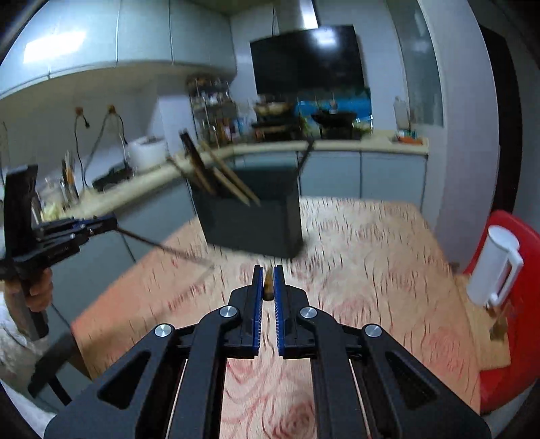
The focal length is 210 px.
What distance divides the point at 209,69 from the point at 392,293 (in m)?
1.735

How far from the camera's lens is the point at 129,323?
26.3 cm

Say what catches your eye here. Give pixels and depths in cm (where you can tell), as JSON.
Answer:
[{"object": "holder", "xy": [251, 223], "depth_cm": 36.9}, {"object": "red chair", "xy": [506, 304]}, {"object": "light wooden chopstick", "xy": [268, 285]}, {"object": "white jug", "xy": [496, 270]}]

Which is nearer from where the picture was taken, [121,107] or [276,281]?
[276,281]

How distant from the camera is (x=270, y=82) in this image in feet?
4.468

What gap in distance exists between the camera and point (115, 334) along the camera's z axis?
23.7cm

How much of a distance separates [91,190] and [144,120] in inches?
25.48

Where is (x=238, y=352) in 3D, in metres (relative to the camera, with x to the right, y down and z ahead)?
(-0.011, 0.048, 0.065)

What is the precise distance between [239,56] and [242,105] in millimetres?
495

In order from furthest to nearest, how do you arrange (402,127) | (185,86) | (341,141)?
(185,86), (402,127), (341,141)

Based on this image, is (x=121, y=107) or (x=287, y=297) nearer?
(x=287, y=297)

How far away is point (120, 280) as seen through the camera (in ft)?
1.213

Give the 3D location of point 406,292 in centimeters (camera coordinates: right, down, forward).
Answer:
(21.2, 10.8, 25.3)

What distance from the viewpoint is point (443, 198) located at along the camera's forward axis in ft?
2.141

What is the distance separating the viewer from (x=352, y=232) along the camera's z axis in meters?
0.424

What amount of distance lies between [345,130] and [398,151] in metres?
0.456

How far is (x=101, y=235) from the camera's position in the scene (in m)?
0.600

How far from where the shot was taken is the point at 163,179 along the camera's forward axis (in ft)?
2.790
